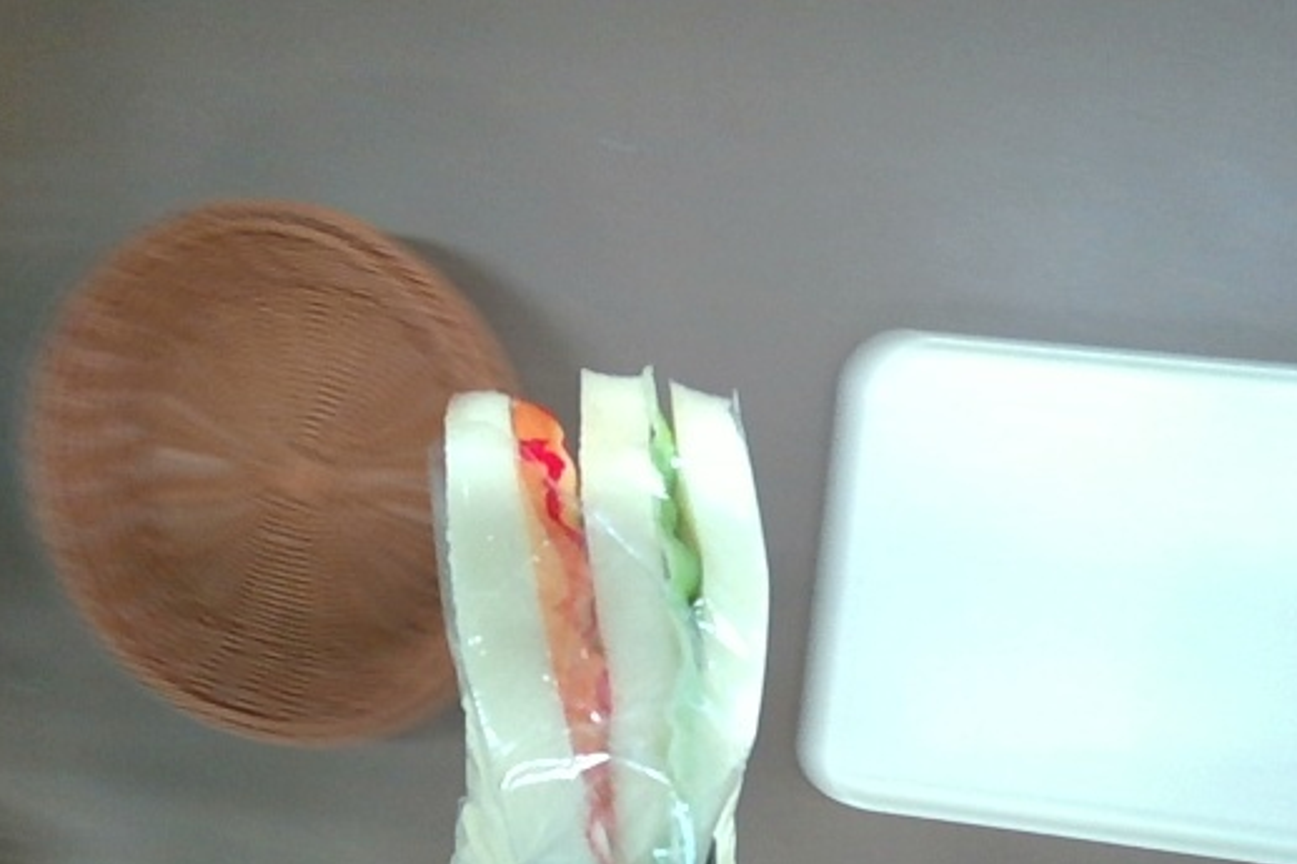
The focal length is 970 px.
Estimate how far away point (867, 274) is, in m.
0.51
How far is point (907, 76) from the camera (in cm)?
48.8
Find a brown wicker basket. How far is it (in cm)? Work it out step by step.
Location: (254, 369)
Edges: (207, 719), (310, 206)
Apparent size = √((310 - 207)² + (719 - 206)²) = 523 px
Physical size ≈ 29.3 cm
Depth = focal length × physical size / apparent size = 970 × 29.3 / 523 = 54.3 cm
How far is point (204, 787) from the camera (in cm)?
62.8
